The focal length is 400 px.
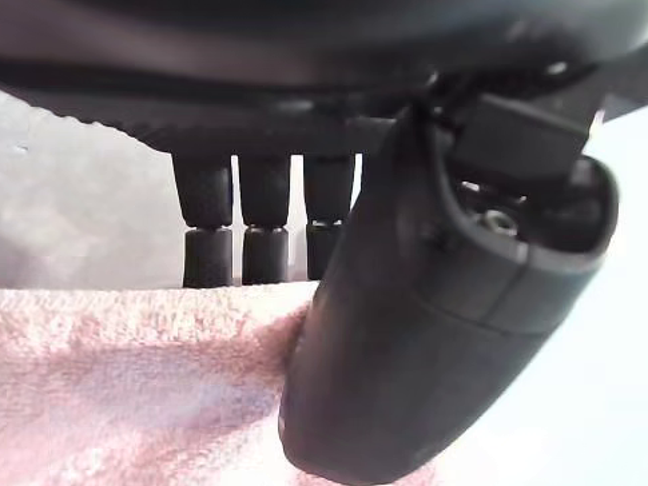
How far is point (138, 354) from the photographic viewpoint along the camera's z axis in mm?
101

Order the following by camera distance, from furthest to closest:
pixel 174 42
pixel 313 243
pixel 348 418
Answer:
pixel 313 243 → pixel 348 418 → pixel 174 42

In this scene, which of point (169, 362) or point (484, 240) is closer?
point (484, 240)

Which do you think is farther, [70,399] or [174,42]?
[70,399]

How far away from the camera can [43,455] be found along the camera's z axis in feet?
0.34

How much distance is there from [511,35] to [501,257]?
0.03 m

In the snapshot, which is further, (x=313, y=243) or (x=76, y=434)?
(x=313, y=243)

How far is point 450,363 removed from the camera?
65 mm

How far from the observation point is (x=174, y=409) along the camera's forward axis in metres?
0.11

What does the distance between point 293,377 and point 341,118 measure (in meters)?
0.06

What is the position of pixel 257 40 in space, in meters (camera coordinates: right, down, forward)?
(-0.008, -0.024, 0.048)

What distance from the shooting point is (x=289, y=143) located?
10.2 cm

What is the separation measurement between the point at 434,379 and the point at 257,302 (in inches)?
2.09

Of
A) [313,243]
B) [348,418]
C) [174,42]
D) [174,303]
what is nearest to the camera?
[174,42]

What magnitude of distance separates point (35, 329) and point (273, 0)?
0.316ft

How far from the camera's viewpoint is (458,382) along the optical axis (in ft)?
0.22

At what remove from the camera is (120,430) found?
10.9 cm

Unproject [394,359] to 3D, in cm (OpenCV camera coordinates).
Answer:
(1.2, 1.9, 6.7)

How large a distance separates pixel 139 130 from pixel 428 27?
65 mm

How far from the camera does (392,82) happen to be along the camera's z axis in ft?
0.17

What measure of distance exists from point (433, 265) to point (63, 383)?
99mm

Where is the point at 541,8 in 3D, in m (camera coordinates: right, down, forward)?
(0.024, -0.026, 0.046)

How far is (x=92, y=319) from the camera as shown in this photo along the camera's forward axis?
0.10m
